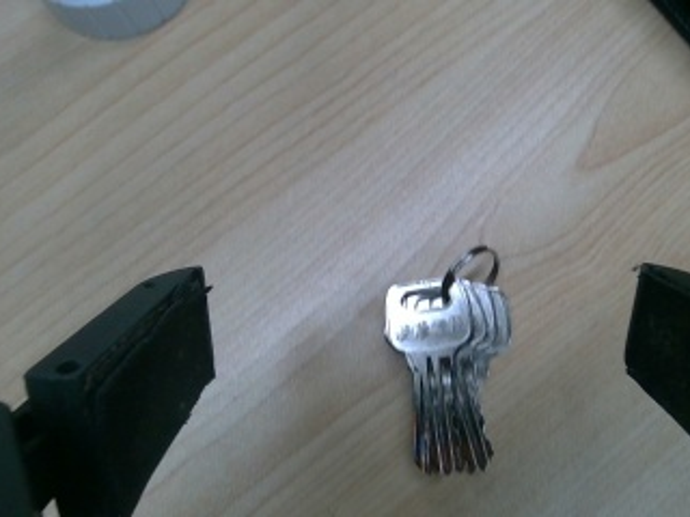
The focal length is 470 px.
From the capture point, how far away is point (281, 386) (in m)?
0.14

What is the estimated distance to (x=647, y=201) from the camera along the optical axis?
0.461 feet

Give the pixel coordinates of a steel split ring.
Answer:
[494,259]

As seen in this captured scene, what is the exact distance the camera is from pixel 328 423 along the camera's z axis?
0.14 metres

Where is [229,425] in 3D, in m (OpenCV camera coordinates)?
(-0.034, 0.049, 0.139)

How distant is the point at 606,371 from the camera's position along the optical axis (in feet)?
0.43

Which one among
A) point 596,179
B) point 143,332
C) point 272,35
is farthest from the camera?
point 272,35

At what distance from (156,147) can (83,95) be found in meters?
0.04

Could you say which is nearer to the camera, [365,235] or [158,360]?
[158,360]

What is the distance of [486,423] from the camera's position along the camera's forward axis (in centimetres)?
13.2

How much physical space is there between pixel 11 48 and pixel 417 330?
176mm

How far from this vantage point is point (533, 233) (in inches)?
5.58

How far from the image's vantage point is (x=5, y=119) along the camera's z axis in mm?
168

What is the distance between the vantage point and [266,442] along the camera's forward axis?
137mm

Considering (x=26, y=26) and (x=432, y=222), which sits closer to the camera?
(x=432, y=222)

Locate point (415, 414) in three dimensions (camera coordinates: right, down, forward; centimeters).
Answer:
(2.0, 4.4, 13.2)

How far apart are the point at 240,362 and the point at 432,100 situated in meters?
0.10

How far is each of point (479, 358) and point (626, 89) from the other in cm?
10.2
